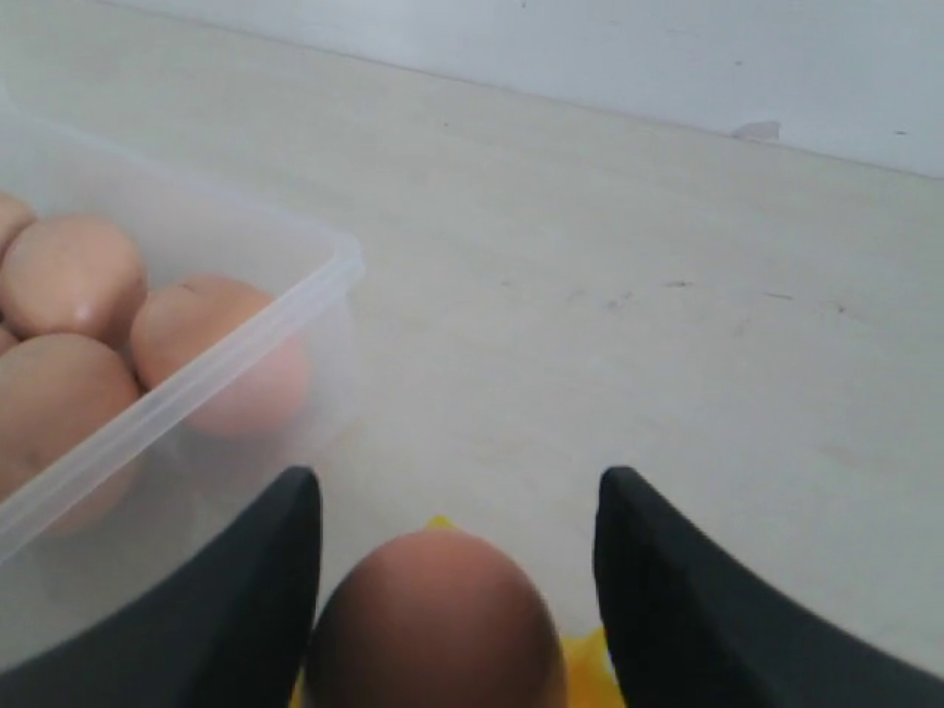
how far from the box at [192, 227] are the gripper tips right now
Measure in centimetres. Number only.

15.8

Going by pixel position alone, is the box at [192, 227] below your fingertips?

no

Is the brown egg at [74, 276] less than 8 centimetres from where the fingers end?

no

